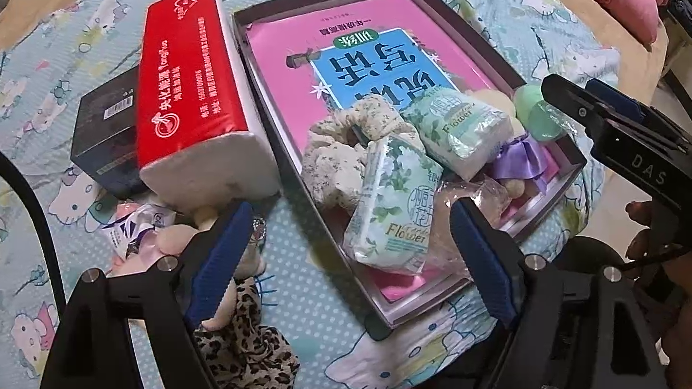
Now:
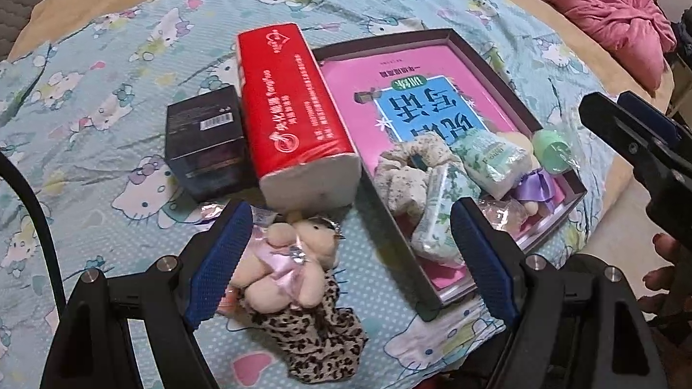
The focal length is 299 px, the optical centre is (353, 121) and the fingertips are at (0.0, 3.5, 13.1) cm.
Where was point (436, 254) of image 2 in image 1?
[373, 263]
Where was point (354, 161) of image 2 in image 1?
[252, 141]
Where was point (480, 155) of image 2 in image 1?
[440, 121]
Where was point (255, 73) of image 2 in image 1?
[152, 46]
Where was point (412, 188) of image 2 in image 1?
[339, 172]
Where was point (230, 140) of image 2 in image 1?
[126, 128]
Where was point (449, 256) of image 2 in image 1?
[395, 264]
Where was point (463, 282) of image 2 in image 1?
[426, 289]
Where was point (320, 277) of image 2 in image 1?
[230, 290]
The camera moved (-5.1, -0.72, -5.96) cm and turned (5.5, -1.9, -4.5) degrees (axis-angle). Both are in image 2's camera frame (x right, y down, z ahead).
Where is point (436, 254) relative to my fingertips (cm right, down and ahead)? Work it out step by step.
Same point in image 1: (373, 263)
Lens distortion: too large to triangulate
Depth by eye ≈ 19.7 cm
Right of the camera ≈ 6.0 cm
Down from the camera ≈ 9.7 cm
Offset = (right, down, depth) − fingertips = (6.0, 9.7, 19.7) − (0.0, 3.5, 13.1) = (6.0, 6.2, 6.6) cm
Between the fingers? no
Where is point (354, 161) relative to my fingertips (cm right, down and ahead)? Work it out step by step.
Same point in image 1: (252, 141)
Lens distortion: small
Corrected for the turn = (252, 141) rotated by (-5.5, 1.9, 4.5) degrees = (260, 162)
Shift in x = 260 − 354 = -94 px
Pixels from centre = 260 − 353 = -93 px
Depth = (focal length × move right − pixels from centre × move ahead) ÷ shift = (299 × (-5.1) − (-93) × (-5.96)) ÷ (-94) = (-1524.9 − 554.28) ÷ (-94) = -2079.18 ÷ (-94) = 22.1 cm
Right of the camera = (x − centre x) × depth ÷ focal length = (354 − 353) × 22.1 ÷ 299 = 0.1 cm
Down from the camera = (y − centre y) × depth ÷ focal length = (161 − 121) × 22.1 ÷ 299 = 3.0 cm
Offset = (right, down, depth) − fingertips = (0.1, 3.0, 22.1) − (0.0, 3.5, 13.1) = (0.1, -0.5, 9.0) cm
Between the fingers? no
